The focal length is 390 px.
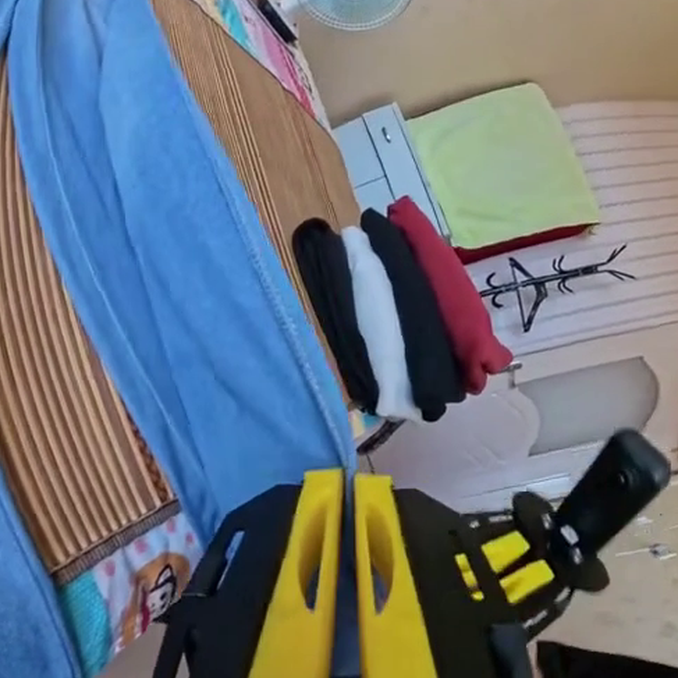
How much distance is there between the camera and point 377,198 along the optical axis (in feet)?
7.597

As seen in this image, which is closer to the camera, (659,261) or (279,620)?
(279,620)

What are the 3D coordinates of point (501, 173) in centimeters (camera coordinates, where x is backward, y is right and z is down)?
(-222.9, 92.3, -104.6)

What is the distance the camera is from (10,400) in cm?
17.0

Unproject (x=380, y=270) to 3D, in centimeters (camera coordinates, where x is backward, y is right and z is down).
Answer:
(-79.2, 8.0, -13.6)

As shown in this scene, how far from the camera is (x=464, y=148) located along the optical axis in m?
2.298

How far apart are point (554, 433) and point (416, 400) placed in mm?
2132

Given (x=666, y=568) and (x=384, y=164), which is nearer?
(x=666, y=568)

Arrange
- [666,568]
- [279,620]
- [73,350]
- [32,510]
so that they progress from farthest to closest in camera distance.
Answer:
[666,568], [73,350], [32,510], [279,620]

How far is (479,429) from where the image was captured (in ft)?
8.083

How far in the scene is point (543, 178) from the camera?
7.040 feet

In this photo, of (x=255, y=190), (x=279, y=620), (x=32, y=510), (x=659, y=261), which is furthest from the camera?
(x=659, y=261)

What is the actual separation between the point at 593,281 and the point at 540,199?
0.666 meters

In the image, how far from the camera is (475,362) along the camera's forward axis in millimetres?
684

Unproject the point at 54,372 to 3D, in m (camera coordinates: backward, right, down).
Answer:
(-0.202, -0.167, 0.006)

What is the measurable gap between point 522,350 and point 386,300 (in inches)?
78.70

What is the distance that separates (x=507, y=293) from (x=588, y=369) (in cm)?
70.7

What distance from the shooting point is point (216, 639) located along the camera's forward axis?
5.8 cm

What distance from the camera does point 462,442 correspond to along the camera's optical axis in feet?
8.218

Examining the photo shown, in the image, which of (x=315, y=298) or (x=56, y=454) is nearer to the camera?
(x=56, y=454)

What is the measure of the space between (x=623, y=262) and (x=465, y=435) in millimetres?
1636

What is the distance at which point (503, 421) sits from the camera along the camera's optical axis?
2.424m

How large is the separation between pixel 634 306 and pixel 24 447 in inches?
119.13
